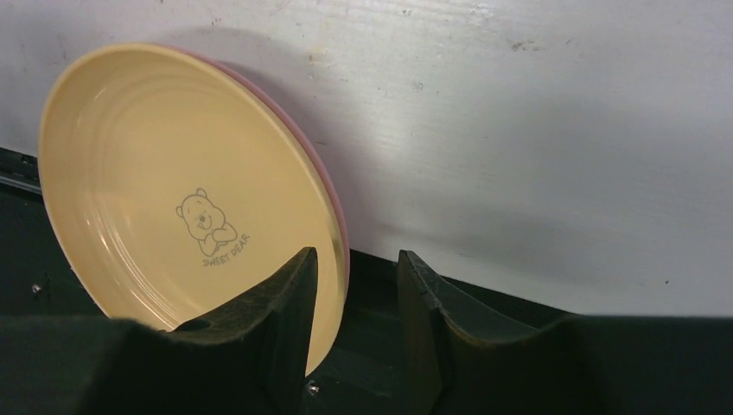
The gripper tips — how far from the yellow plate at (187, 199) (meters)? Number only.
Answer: 0.125
